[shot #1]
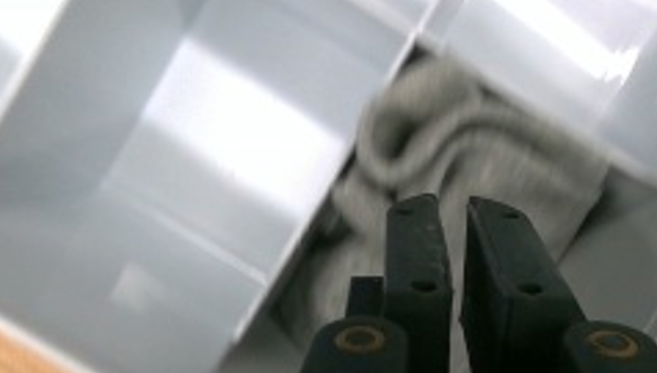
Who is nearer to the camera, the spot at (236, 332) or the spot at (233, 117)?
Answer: the spot at (236, 332)
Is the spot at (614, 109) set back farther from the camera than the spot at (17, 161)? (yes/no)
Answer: yes
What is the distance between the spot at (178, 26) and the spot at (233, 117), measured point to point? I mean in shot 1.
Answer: approx. 2.7 cm
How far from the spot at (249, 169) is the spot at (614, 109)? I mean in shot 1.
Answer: approx. 10.4 cm
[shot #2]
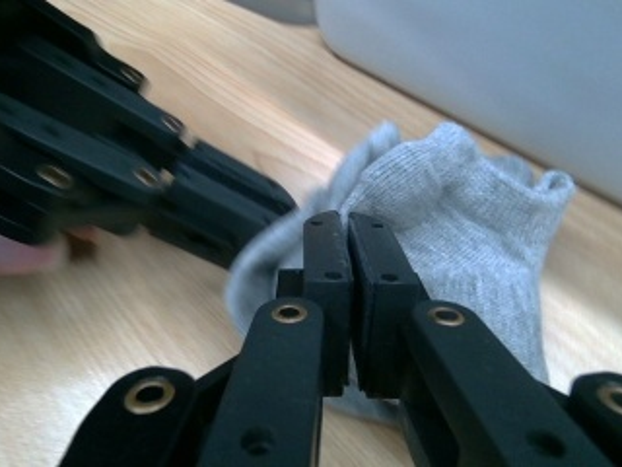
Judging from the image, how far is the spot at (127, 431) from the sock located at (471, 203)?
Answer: approx. 9.4 cm
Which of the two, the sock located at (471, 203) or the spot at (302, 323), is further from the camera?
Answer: the sock located at (471, 203)
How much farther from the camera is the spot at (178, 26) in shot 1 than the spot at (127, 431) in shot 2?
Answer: 11.9 cm
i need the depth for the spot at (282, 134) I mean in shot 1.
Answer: approx. 17.4 cm
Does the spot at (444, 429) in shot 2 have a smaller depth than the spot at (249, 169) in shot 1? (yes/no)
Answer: yes
